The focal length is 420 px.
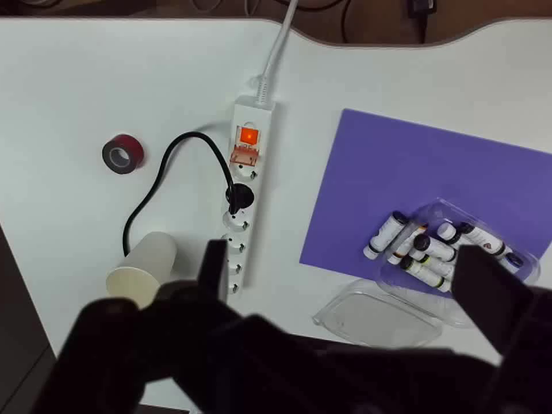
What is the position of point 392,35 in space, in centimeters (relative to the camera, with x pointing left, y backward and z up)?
(-33.3, -122.4, 49.2)

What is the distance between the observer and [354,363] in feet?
0.301

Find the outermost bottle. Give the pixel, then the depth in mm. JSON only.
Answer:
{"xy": [386, 235], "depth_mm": 598}

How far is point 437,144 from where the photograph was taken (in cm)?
54.3

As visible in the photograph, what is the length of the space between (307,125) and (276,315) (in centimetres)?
35.9

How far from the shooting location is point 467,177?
0.562 metres

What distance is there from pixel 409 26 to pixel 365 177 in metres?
0.829

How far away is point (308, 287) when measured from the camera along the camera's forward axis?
699mm

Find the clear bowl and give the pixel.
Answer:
[434,211]

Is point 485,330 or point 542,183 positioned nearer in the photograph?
point 485,330

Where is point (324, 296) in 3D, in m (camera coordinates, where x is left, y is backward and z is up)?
(-0.080, -0.705, -0.149)

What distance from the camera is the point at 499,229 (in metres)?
0.597

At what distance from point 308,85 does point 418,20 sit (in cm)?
84.7

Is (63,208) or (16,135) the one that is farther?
(63,208)

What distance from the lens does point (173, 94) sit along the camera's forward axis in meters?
0.547

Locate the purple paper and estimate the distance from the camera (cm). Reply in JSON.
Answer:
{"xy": [411, 161], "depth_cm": 56.0}

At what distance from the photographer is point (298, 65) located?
1.678 ft

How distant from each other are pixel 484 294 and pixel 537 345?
5.1 centimetres

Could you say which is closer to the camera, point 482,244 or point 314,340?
point 482,244

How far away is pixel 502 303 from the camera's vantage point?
13.1cm
